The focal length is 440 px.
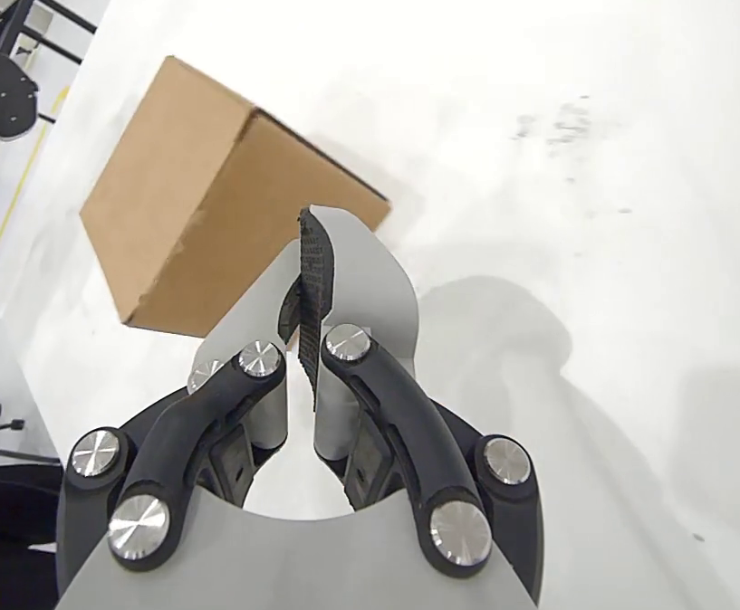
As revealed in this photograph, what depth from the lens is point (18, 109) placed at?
0.260 meters

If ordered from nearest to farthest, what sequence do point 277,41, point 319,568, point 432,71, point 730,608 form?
1. point 319,568
2. point 730,608
3. point 432,71
4. point 277,41

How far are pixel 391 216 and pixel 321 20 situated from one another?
5.69 inches

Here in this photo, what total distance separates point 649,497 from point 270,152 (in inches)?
5.67

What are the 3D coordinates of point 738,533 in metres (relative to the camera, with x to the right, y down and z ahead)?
(0.088, 0.055, 0.113)

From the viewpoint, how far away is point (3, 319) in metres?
0.418

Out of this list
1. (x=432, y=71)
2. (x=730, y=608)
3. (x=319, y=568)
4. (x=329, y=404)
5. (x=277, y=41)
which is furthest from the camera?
(x=277, y=41)

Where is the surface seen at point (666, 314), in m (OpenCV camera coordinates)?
(0.082, 0.003, 0.128)

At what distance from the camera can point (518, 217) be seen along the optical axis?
0.155 metres

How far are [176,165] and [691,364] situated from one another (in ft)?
0.549

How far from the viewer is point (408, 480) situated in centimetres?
7.0

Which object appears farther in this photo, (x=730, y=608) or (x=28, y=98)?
(x=28, y=98)

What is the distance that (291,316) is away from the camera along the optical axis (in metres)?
0.109

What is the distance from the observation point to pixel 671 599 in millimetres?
118

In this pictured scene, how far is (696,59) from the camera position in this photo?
13.0 cm

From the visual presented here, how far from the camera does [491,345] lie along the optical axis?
0.153 meters

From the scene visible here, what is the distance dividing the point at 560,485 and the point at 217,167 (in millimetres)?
138

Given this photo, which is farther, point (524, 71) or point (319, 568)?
point (524, 71)

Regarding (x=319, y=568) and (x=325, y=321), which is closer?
(x=319, y=568)

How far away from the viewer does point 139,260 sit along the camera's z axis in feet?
0.475

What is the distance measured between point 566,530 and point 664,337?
6.0 centimetres

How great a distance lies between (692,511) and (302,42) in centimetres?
26.9

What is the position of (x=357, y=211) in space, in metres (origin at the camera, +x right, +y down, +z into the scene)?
(-0.007, -0.036, 0.172)
